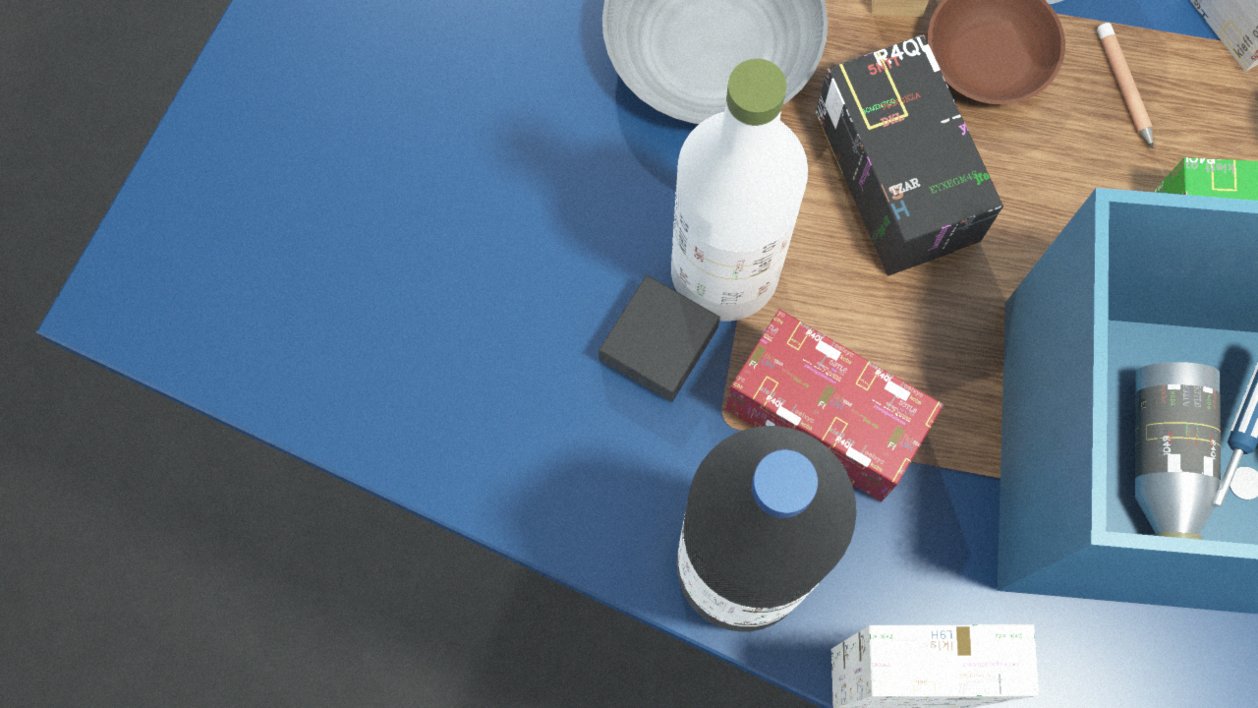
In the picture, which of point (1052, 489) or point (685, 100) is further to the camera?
point (685, 100)

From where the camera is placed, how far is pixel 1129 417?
3.443ft

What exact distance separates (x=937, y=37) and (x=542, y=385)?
14.87 inches

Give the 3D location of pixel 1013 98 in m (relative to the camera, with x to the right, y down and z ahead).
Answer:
(0.271, -0.180, 1.088)

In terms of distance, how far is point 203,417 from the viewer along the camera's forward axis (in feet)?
5.874

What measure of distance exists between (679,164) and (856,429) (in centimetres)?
21.2

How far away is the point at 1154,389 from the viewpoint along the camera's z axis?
3.314 feet

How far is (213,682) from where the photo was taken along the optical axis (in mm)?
1712

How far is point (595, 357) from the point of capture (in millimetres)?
1067

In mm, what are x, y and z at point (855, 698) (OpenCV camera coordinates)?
(132, 201, 901)

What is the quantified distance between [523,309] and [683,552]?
24.9 centimetres

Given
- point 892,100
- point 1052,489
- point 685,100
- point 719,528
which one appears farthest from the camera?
point 685,100

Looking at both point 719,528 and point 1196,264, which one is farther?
point 1196,264

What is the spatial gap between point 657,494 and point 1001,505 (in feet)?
0.753

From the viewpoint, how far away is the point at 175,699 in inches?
67.24

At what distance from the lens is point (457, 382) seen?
1063 millimetres

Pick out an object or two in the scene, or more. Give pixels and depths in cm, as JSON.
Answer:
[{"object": "box", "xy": [935, 667], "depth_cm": 84.0}, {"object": "pen", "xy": [1125, 82], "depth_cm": 110.6}]

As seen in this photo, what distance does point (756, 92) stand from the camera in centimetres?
79.0
